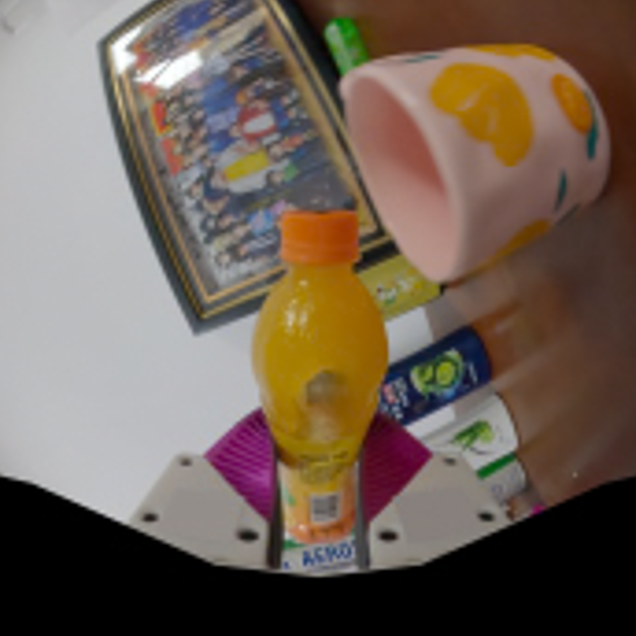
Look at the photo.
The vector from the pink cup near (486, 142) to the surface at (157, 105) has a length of 525 millimeters.
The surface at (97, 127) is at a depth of 429 millimeters.
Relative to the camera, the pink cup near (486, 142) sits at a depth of 73 millimeters.
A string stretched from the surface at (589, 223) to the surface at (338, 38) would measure 293 millimeters.
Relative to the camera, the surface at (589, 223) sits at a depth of 115 millimeters.
